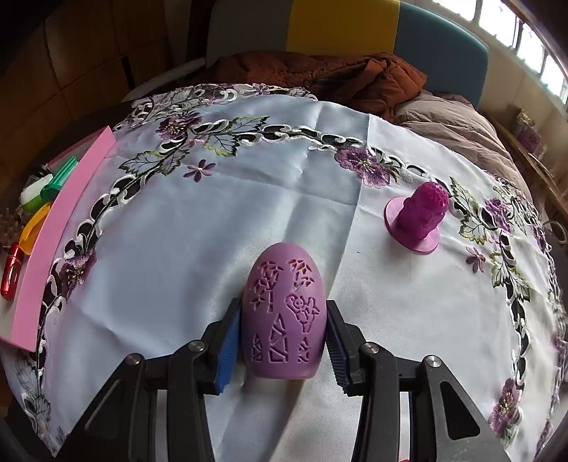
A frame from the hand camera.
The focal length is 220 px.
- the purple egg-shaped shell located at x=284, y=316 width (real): 0.042 metres
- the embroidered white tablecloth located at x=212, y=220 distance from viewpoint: 0.149 metres
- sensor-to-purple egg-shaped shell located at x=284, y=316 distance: 0.097 metres
